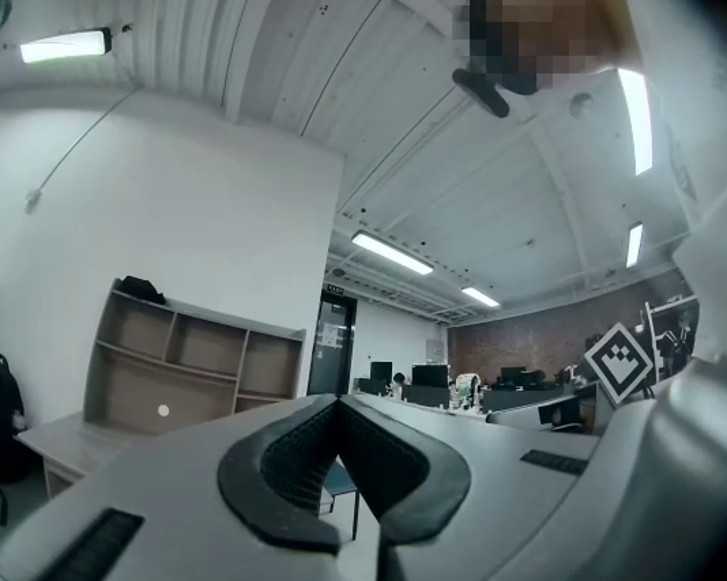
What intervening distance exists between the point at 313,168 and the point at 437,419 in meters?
1.75

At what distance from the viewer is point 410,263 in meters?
2.56

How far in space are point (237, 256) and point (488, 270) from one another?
3792 millimetres

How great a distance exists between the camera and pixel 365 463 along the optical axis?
0.07 m

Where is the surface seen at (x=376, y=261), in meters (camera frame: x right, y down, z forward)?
(0.221, -0.481, 3.431)

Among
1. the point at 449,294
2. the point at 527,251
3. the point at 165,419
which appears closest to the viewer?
the point at 165,419

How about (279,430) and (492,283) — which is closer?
(279,430)

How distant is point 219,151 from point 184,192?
425mm

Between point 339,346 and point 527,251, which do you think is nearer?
point 527,251

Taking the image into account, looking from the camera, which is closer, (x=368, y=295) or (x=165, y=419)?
(x=165, y=419)

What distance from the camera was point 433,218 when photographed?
2.42 m

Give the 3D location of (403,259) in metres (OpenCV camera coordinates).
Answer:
(0.496, -0.384, 2.498)

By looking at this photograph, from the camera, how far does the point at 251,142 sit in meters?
1.17

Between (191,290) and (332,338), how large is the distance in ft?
11.87

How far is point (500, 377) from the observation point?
3715mm

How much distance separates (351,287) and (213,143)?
341.5 cm

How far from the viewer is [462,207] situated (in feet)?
7.20

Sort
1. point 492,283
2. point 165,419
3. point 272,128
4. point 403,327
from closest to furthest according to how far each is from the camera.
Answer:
1. point 165,419
2. point 272,128
3. point 492,283
4. point 403,327

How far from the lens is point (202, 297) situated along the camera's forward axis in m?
0.79

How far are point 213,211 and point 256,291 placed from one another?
0.53 metres

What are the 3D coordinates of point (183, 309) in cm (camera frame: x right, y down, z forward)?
(-81.6, 8.8, 72.4)

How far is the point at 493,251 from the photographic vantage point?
2.88 m

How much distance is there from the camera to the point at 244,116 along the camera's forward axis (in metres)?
1.20
